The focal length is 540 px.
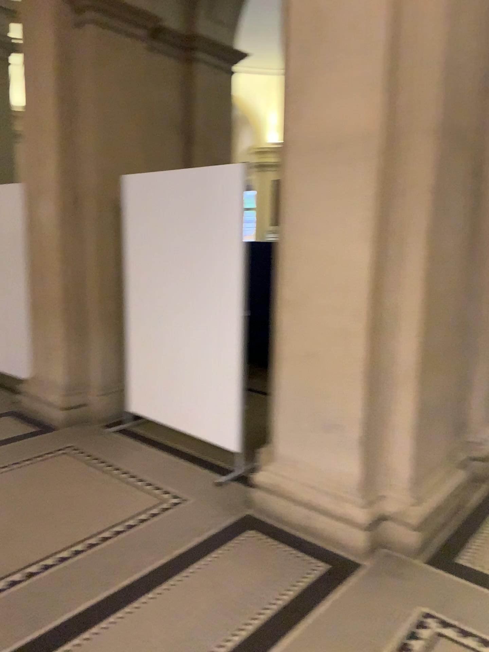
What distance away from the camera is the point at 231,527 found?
2836mm

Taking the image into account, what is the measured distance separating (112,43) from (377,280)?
290 cm

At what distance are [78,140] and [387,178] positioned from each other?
2591 mm

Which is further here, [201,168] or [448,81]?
[201,168]

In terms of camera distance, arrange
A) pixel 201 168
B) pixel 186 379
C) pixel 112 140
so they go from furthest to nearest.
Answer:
pixel 112 140, pixel 186 379, pixel 201 168

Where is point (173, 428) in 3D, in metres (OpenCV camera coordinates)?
(-0.52, 0.75, 3.91)

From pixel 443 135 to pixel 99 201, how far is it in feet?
8.83

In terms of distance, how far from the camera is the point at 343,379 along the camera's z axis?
8.68 ft

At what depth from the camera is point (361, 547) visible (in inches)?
103

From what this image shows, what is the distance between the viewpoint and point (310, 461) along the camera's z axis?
280 cm

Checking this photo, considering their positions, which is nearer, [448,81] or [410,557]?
[448,81]

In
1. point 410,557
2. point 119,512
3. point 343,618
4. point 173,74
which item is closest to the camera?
point 343,618

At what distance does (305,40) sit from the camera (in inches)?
102

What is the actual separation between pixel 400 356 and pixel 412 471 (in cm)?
58

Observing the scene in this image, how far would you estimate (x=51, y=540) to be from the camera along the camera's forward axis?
105 inches

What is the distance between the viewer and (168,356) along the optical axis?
12.6ft

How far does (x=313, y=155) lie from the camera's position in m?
2.62

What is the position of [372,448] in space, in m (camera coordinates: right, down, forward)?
(0.64, 0.63, 2.72)

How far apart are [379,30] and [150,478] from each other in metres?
2.72

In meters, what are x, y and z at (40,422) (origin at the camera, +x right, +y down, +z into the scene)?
(-1.58, 0.76, 4.19)

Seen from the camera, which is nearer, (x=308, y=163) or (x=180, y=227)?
(x=308, y=163)

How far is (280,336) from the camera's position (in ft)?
9.56

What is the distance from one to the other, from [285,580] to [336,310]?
4.10 ft
